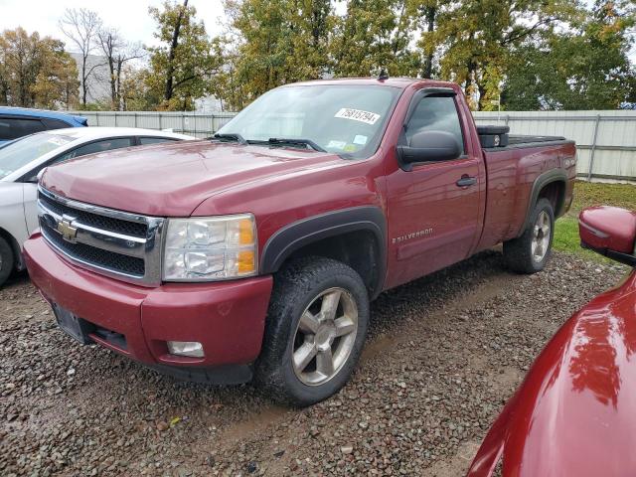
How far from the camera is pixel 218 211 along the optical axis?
7.54 feet

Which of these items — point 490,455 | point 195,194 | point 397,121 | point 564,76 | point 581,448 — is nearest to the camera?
point 581,448

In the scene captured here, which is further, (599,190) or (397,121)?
(599,190)

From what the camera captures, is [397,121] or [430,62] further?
[430,62]

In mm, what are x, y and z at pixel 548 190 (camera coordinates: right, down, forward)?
(2494, -523, 5438)

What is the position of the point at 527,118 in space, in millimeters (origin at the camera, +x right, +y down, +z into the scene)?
(6188, -3542, 14836)

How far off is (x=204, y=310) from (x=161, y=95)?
27.4m

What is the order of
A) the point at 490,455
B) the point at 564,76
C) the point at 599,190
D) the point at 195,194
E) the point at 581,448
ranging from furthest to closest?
the point at 564,76 > the point at 599,190 > the point at 195,194 > the point at 490,455 > the point at 581,448

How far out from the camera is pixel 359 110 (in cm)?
345

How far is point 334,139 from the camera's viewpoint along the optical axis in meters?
3.33

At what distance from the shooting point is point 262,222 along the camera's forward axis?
2412 mm

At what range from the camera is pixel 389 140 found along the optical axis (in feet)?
10.6

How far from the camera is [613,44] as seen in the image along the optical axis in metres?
18.2

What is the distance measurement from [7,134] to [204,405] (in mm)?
6753

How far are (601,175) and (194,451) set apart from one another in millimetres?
14330

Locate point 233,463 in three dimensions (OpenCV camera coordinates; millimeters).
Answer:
(-414, 1097, 2445)

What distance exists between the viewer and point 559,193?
5555 millimetres

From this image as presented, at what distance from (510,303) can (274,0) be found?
21939 mm

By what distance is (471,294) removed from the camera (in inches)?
187

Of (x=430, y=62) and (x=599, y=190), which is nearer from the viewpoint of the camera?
(x=599, y=190)

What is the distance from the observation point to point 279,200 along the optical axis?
2.52 meters

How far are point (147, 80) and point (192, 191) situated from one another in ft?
84.3

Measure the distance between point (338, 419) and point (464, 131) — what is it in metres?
2.50
